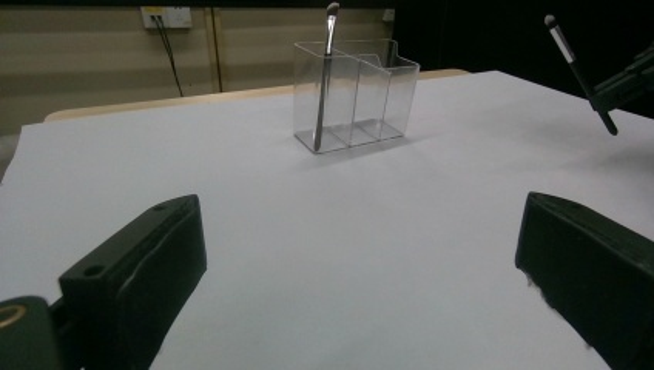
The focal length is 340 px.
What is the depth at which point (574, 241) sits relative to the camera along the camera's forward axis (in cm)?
7.4

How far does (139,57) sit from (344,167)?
1291 mm

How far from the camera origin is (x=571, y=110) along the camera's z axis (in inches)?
20.87

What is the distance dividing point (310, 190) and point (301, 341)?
0.464 feet

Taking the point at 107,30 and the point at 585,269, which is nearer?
the point at 585,269

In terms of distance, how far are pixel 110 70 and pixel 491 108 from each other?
1.340m

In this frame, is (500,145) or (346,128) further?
(500,145)

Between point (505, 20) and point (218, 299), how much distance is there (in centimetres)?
137.6

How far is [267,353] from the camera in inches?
6.78

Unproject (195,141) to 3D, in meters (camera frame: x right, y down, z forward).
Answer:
(-0.141, -0.046, 0.358)

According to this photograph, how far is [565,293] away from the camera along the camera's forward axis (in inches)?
3.03

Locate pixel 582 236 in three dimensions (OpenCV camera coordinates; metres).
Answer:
(0.056, 0.011, 0.072)

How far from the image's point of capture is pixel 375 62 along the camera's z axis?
15.13 inches

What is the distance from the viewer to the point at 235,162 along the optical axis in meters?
0.327

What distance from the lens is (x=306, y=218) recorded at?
0.868 ft

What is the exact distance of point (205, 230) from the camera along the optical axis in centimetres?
24.4

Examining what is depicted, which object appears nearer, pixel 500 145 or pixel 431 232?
pixel 431 232
